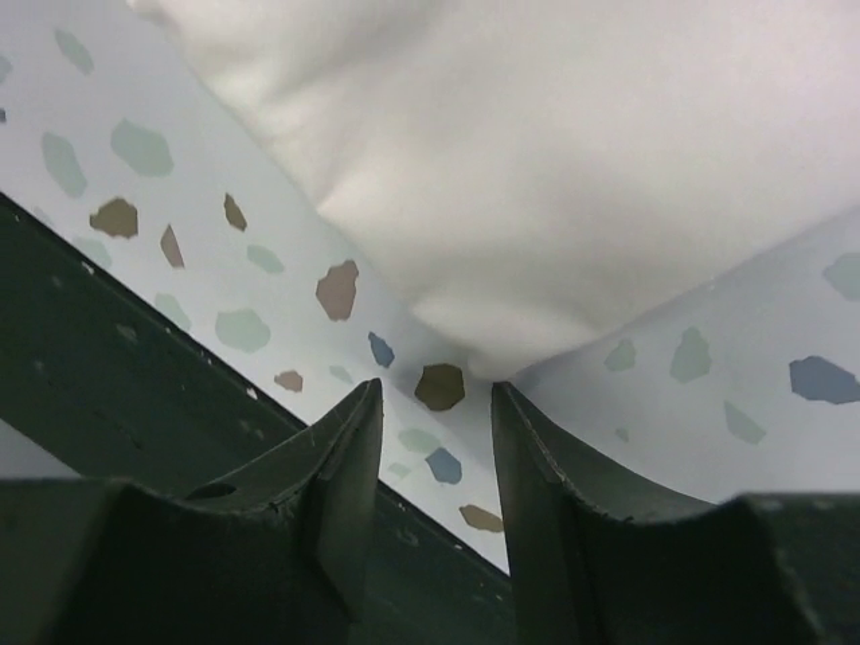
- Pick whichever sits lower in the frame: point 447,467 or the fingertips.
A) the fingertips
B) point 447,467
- B)
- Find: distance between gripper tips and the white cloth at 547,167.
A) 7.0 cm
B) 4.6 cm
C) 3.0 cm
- A)
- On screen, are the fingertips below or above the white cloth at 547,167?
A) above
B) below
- B)
